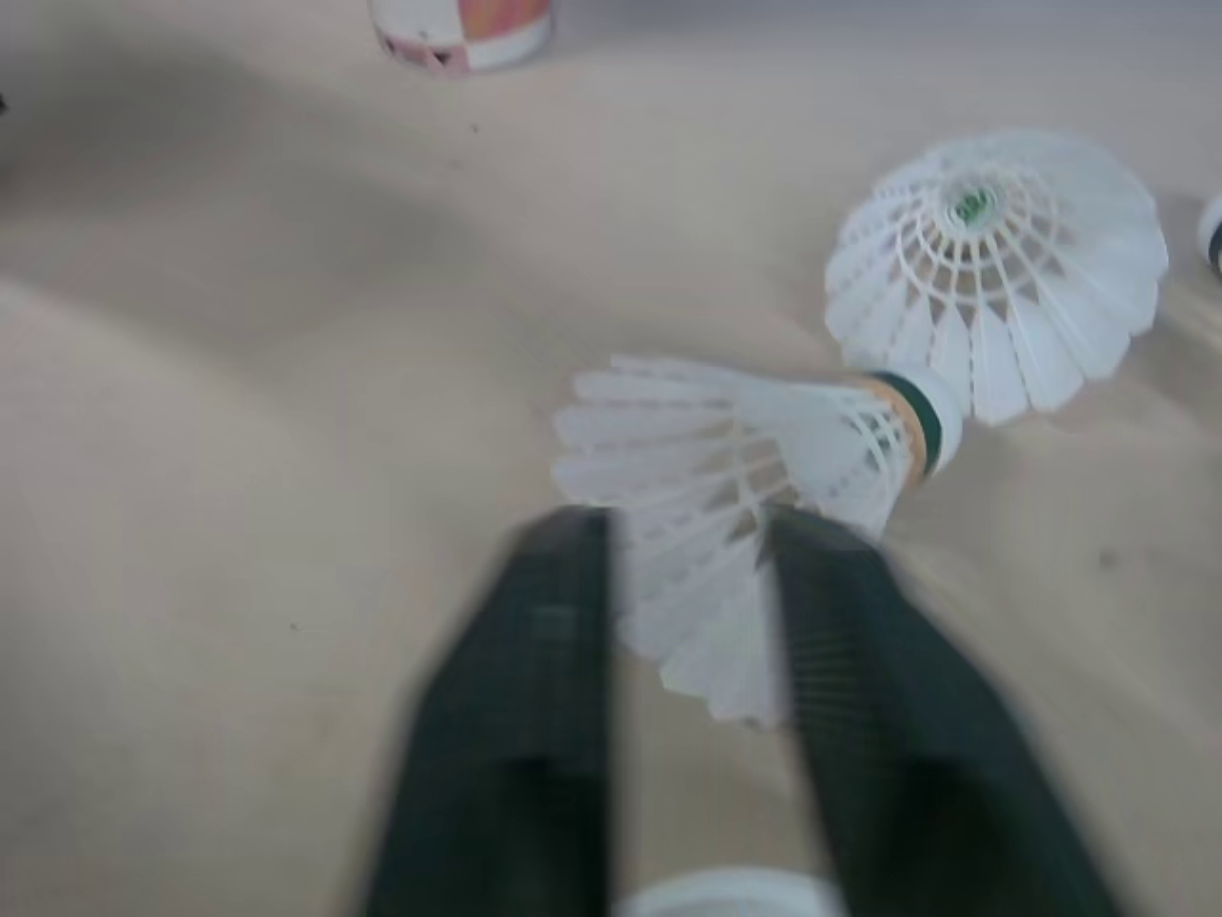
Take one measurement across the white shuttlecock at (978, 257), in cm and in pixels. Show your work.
Physical size: about 7.3 cm
Edges: (861, 207), (1147, 330)
Size in the image = sqrt((1147 - 861)^2 + (330 - 207)^2) = 311 px
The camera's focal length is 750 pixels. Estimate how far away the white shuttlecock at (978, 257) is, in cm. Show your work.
Distance from the camera = focal length * physical size / size in the image = 750 * 7.3 / 311 = 17.6 cm
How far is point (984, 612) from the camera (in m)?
0.153
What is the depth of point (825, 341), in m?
0.200
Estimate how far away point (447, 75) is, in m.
0.280
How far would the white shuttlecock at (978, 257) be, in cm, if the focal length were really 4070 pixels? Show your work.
Distance from the camera = focal length * physical size / size in the image = 4070 * 7.3 / 311 = 95.5 cm
